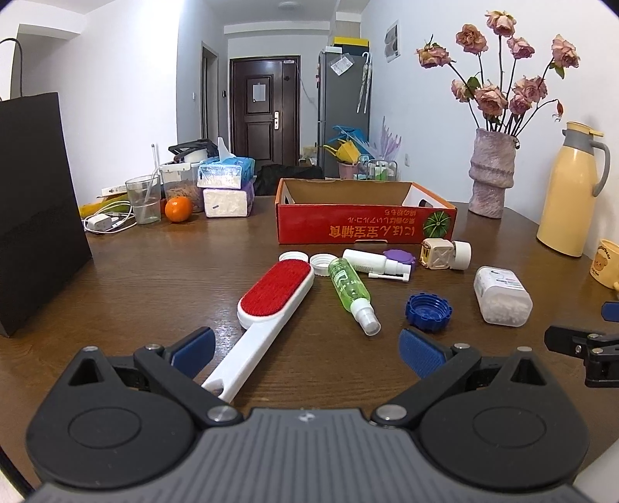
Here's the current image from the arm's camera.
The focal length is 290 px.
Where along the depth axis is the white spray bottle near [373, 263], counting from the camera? It's about 0.395 metres away.
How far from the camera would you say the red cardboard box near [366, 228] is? 0.489 metres or so.
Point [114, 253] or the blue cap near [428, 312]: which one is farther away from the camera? I'd go with point [114, 253].
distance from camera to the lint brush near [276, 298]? 0.304 metres, roughly.
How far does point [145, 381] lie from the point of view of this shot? Close to 0.081 metres.
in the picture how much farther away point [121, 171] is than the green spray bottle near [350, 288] Just about 2.217 metres.
